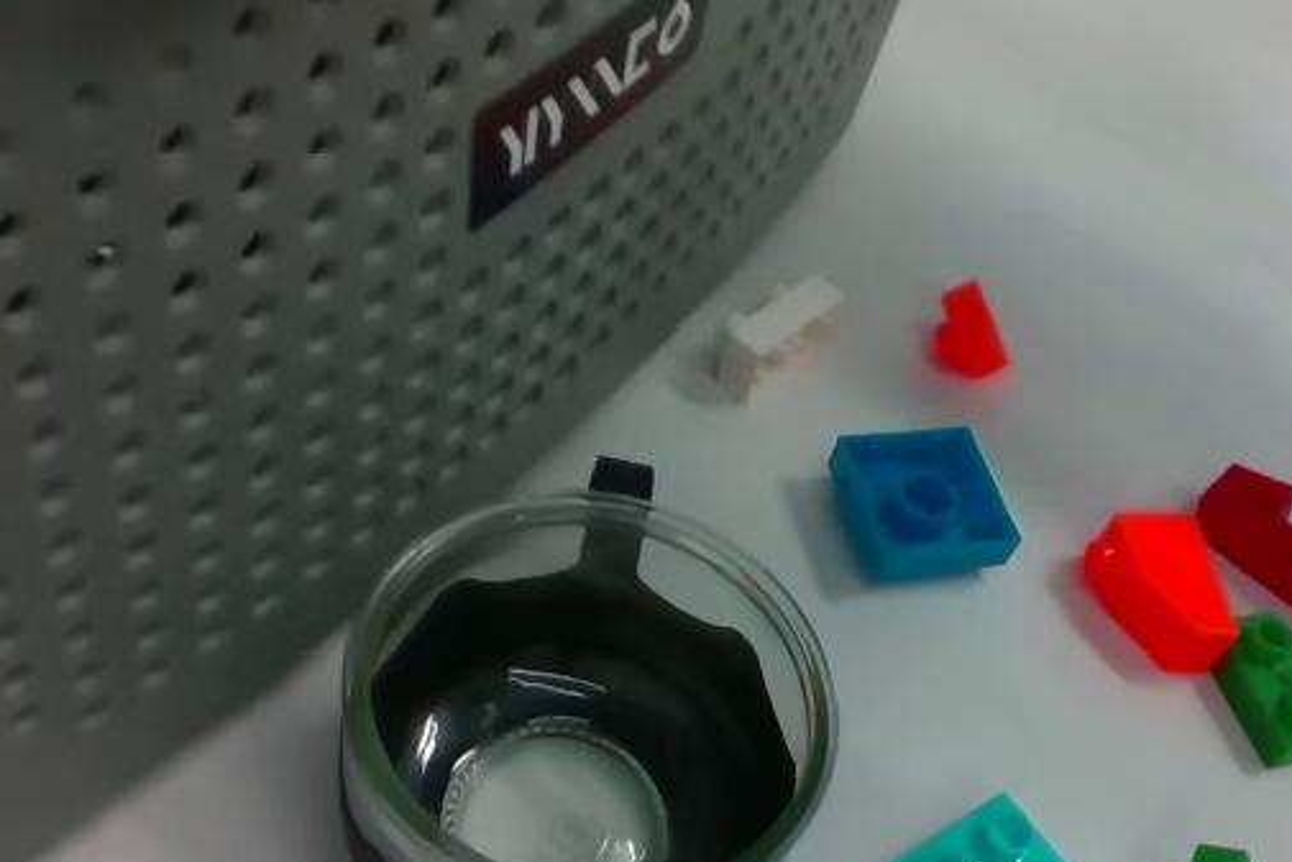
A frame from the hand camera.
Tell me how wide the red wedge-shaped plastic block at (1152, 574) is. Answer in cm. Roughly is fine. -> 2
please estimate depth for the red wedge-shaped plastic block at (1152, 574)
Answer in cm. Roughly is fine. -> 33
